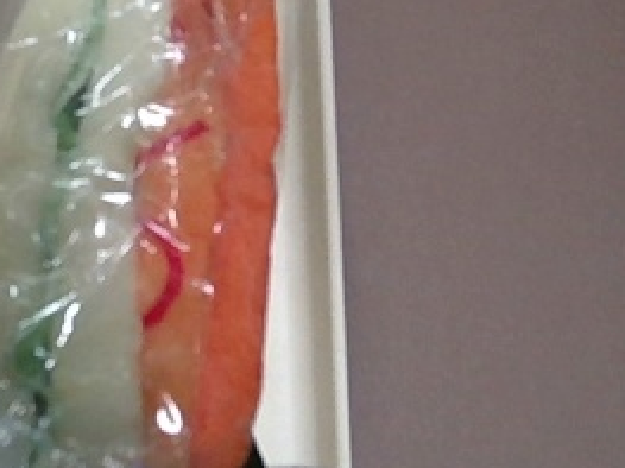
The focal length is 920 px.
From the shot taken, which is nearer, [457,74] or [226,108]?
[226,108]

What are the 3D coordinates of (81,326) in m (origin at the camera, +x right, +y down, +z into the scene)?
(-0.032, 0.013, 0.127)

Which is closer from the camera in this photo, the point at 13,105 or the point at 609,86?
the point at 13,105

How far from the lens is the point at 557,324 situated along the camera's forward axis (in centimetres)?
26.8

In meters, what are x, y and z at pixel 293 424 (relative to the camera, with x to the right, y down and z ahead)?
(-0.006, 0.047, 0.241)

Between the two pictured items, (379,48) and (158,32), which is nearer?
(158,32)

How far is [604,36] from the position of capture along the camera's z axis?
26.1 centimetres

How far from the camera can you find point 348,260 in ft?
0.794

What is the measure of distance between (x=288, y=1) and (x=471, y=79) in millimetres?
56

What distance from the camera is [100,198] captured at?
13.0cm

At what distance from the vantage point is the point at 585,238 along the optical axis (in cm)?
26.8

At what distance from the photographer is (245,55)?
5.44 inches

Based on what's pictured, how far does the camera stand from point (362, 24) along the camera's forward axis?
0.234m

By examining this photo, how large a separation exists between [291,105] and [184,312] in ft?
0.353

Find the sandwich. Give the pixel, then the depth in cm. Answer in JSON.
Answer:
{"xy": [115, 295], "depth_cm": 12.8}

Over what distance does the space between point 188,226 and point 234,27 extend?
3.2 centimetres

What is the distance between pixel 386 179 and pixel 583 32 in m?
0.070

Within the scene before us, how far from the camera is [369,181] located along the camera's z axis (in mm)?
241
